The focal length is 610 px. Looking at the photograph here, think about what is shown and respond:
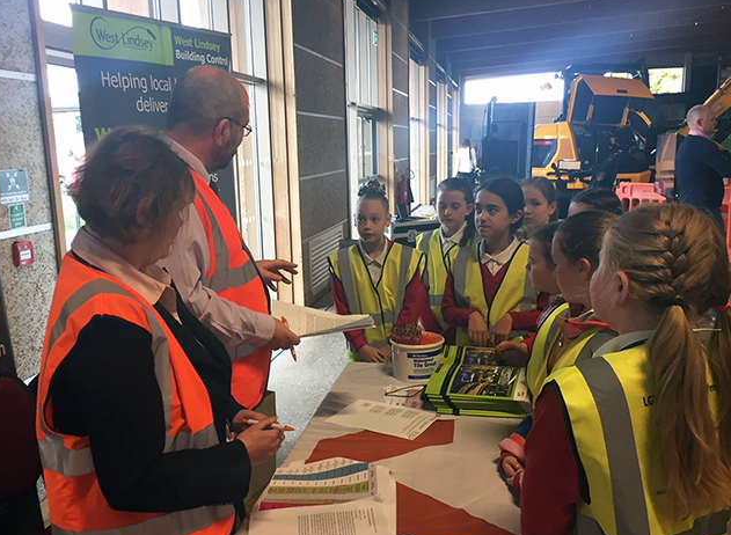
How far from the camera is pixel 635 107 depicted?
10.1 meters

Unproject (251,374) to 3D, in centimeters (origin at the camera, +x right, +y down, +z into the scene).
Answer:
(-38, 36, 203)

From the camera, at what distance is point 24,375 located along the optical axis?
2.13m

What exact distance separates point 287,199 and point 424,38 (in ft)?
26.8

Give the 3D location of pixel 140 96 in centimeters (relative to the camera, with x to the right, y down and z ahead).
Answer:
(-97, -73, 264)

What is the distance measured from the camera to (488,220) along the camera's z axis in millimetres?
2581

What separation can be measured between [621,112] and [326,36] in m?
6.50

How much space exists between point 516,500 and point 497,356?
0.72 metres

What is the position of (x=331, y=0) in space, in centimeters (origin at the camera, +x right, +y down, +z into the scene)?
(-31, -250, 577)

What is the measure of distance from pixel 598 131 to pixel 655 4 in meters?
2.49

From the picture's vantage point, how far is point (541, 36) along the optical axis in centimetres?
1372

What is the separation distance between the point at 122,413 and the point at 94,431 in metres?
0.06

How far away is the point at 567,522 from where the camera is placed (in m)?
0.96

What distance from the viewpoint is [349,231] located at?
6.66 meters

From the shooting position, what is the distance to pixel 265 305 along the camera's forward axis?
2057 mm

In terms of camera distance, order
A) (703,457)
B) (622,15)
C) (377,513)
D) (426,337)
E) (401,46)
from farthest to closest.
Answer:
(622,15)
(401,46)
(426,337)
(377,513)
(703,457)

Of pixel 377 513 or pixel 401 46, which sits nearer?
pixel 377 513

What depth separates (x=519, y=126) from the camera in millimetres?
14718

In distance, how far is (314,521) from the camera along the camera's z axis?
1207 millimetres

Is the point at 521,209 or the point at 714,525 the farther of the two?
the point at 521,209

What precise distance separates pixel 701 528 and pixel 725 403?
0.71 ft

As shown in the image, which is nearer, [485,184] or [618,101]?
[485,184]

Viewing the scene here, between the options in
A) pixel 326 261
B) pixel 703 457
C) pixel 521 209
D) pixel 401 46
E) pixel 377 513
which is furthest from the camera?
pixel 401 46
